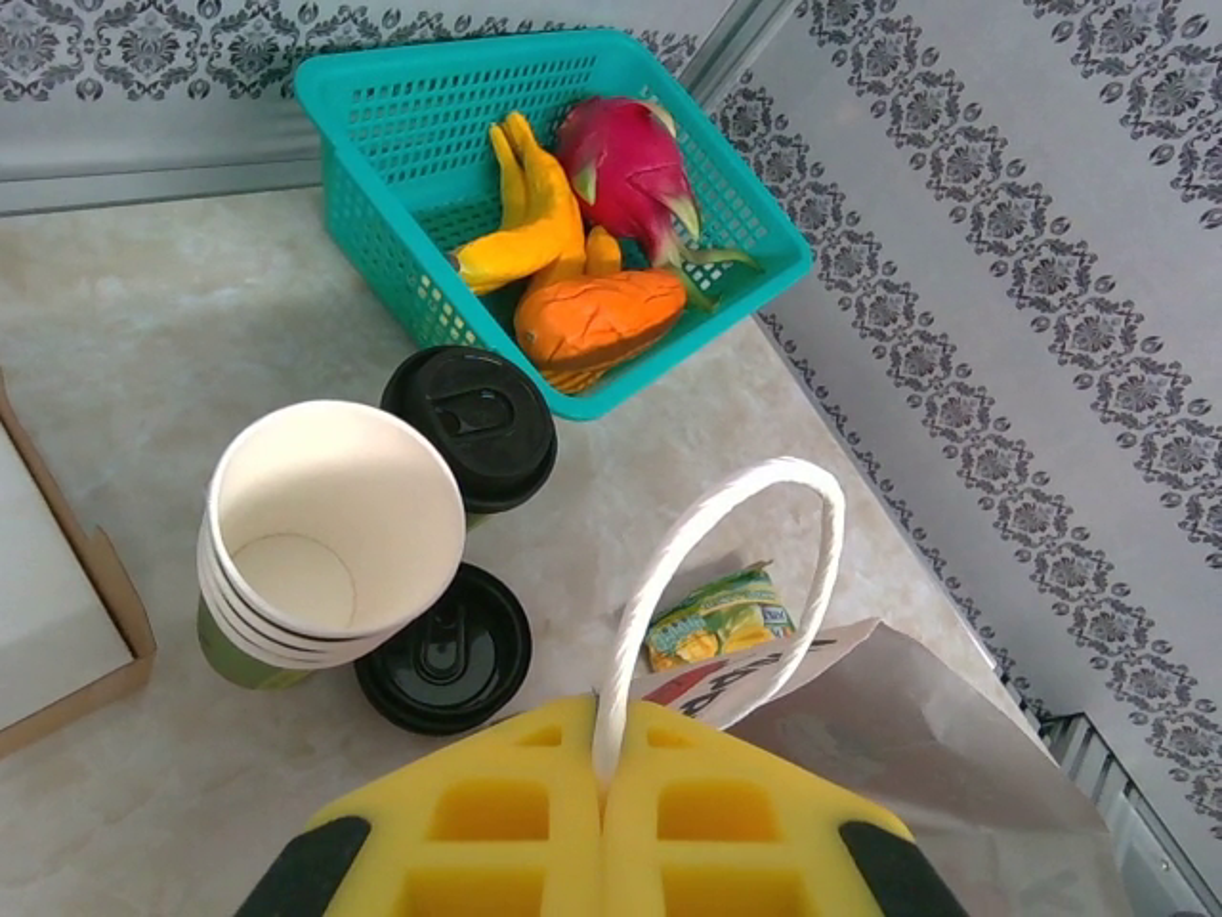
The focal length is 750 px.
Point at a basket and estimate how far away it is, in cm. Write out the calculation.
Location: (400, 161)
Endpoints: (417, 44), (671, 369)
Size in the image = √((671 − 417)² + (369 − 44)²) = 412 px
True size ≈ 27.0 cm
Depth = focal length × true size ÷ size in the image = 750 × 27.0 ÷ 412 = 49.2 cm
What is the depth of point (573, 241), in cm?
57.1
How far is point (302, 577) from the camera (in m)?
0.34
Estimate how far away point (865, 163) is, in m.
0.69
